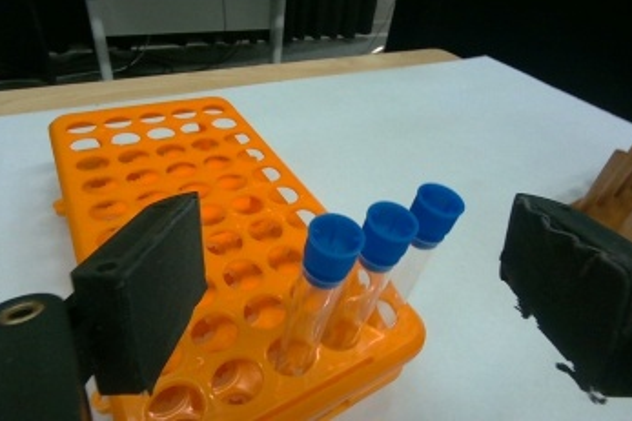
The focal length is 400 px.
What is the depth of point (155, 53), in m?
2.028
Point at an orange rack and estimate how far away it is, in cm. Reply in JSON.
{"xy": [144, 152], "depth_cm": 24.8}
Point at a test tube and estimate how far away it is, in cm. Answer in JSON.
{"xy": [337, 239], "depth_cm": 11.5}
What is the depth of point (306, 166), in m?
0.344
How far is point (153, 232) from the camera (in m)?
0.075
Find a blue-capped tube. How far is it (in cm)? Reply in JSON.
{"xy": [438, 205], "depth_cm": 13.5}
